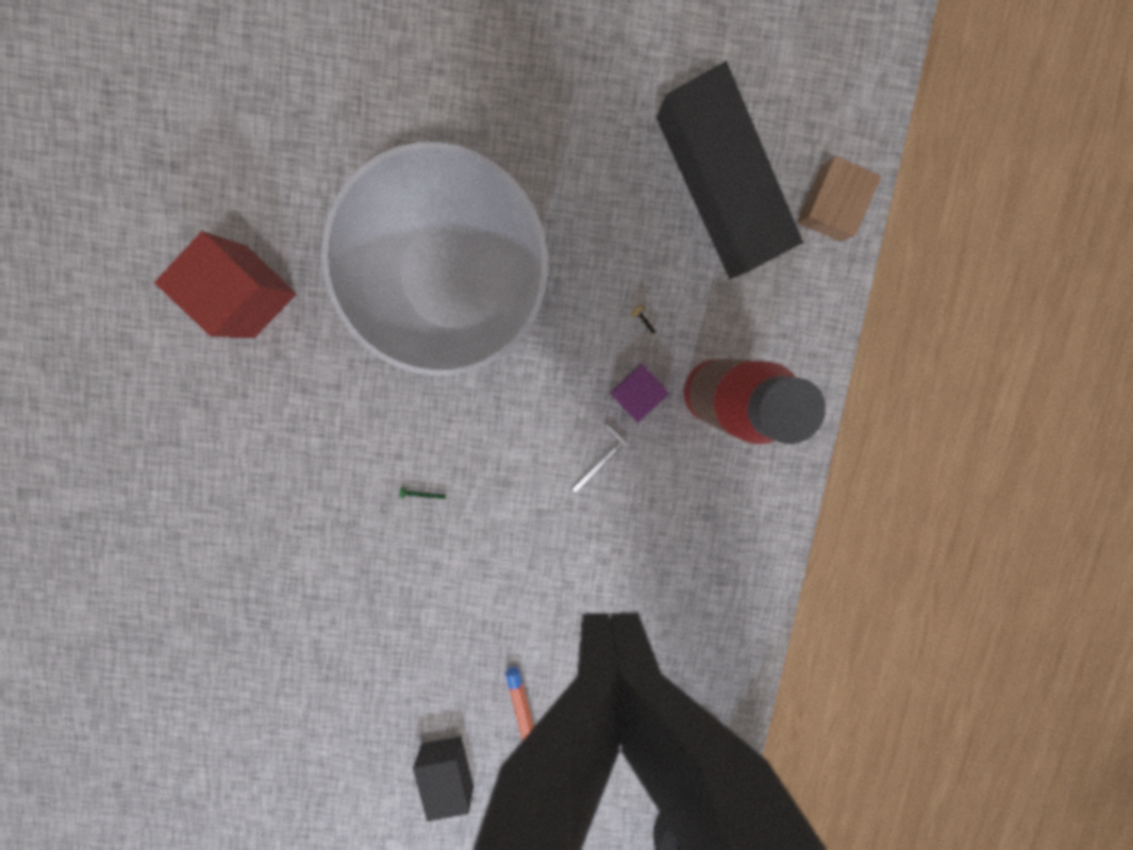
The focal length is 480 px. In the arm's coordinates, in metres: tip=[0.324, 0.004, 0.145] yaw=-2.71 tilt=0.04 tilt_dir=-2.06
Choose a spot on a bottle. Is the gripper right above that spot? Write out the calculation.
Bottle: at (755, 401)
Where the gripper would land: (580, 487)
Offset right in the image ≈ 0.076 m
Offset up in the image ≈ 0.064 m
Image right, in the arm's axes = (cos(yaw), sin(yaw)) = (cos(-2.71), sin(-2.71)) = (-0.908, -0.418)
Image up, in the arm's axes = (-sin(yaw), cos(yaw)) = (0.418, -0.908)
Move = offset right × image right + offset up × image up = 0.076 × (-0.908, -0.418) + 0.064 × (0.418, -0.908) = (-0.042, -0.090) m
Goal = tip + move = (0.324, 0.004) + (-0.042, -0.090) = (0.282, -0.086) m
Distance to move = √((-0.042)² + (-0.090)²) = 0.099 m
Lined up (within 0.02 m)? 0.099 ≥ 0.02, so no
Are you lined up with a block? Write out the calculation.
Block: at (639, 392)
Where the gripper would land: (580, 487)
Offset right in the image ≈ 0.038 m
Offset up in the image ≈ 0.063 m
Image right, in the arm's axes = (cos(yaw), sin(yaw)) = (cos(-2.71), sin(-2.71)) = (-0.908, -0.418)
Image up, in the arm's axes = (-sin(yaw), cos(yaw)) = (0.418, -0.908)
Move = offset right × image right + offset up × image up = 0.038 × (-0.908, -0.418) + 0.063 × (0.418, -0.908) = (-0.008, -0.073) m
Goal = tip + move = (0.324, 0.004) + (-0.008, -0.073) = (0.316, -0.069) m
Distance to move = √((-0.008)² + (-0.073)²) = 0.073 m
Lined up (within 0.02 m)? 0.073 ≥ 0.02, so no
